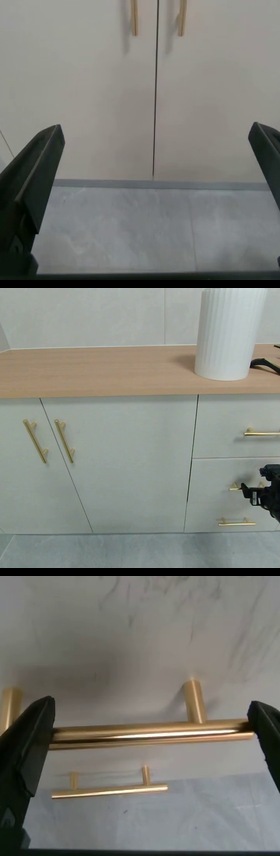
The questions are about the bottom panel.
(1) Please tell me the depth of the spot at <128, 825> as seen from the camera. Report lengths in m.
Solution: 0.480 metres
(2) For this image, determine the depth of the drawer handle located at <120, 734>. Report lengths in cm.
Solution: 13.5 centimetres
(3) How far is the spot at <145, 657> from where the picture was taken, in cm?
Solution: 15.5 centimetres
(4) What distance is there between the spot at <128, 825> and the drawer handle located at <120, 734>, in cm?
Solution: 39.8 centimetres
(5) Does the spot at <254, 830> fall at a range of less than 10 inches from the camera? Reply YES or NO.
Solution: NO
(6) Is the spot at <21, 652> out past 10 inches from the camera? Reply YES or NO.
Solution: NO
